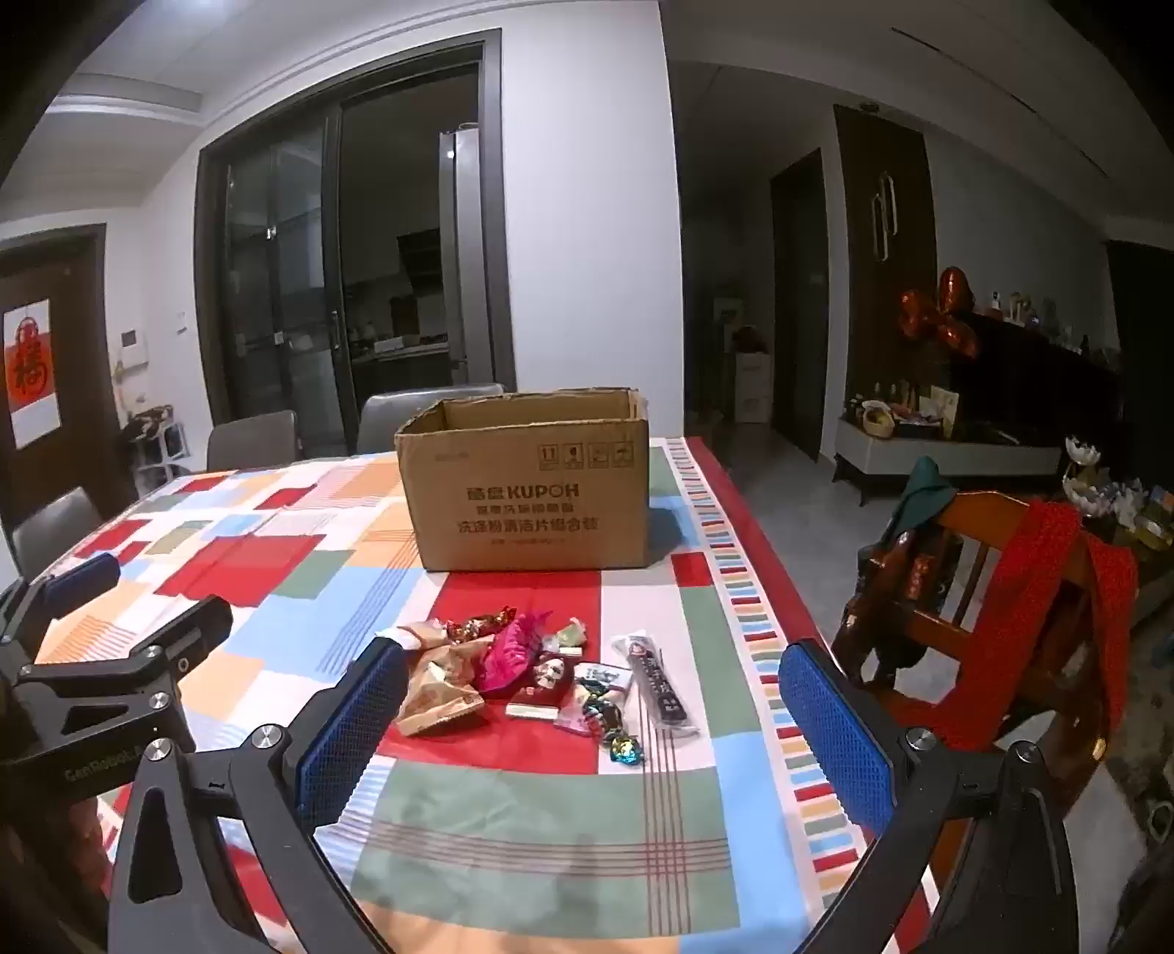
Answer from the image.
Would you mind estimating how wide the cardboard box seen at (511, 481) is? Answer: 23.0 cm
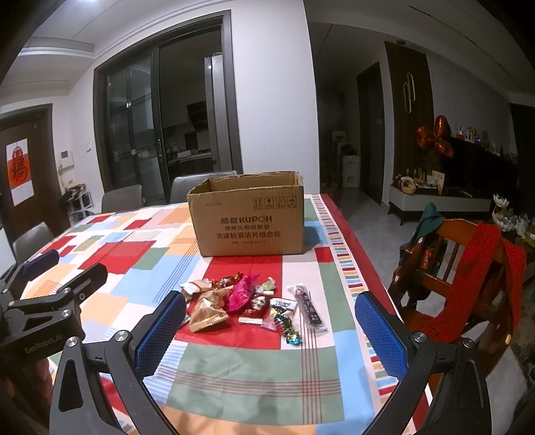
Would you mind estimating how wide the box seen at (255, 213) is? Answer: 22.9 cm
